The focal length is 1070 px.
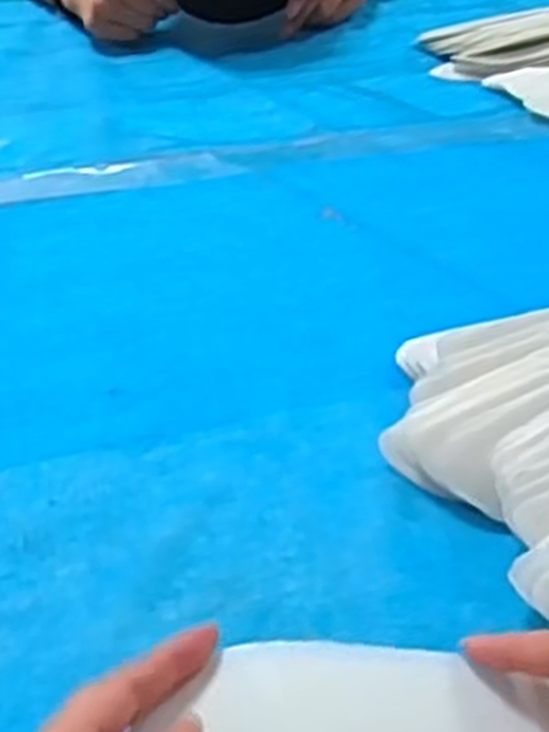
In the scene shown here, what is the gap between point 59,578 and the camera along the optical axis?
48.6 cm

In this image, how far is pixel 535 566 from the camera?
44.8cm

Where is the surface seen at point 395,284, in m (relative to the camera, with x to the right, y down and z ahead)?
(0.075, -0.050, 0.654)

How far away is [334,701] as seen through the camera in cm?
38.8

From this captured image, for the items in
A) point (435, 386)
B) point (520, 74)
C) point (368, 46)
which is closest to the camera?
point (435, 386)

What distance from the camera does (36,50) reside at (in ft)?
3.28

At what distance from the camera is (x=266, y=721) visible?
0.38 m

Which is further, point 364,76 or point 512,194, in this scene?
point 364,76

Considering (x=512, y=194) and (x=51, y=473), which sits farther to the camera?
(x=512, y=194)

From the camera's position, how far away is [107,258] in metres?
0.69

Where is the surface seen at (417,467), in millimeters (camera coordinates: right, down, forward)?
(67, 47, 508)

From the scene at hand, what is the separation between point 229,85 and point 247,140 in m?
0.11

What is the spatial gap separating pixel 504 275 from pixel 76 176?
12.73 inches

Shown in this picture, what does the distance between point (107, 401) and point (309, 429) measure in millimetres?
110

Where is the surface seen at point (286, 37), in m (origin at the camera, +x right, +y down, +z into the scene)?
(0.010, -0.311, 0.987)

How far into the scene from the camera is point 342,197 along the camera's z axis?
734 millimetres

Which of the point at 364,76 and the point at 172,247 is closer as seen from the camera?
the point at 172,247

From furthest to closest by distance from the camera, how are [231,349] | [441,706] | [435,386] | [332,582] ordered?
1. [231,349]
2. [435,386]
3. [332,582]
4. [441,706]

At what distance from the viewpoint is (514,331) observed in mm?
560

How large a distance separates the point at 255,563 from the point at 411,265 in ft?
0.84

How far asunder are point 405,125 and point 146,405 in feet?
1.20

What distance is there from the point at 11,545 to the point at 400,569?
0.17 metres

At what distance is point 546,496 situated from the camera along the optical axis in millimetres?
471
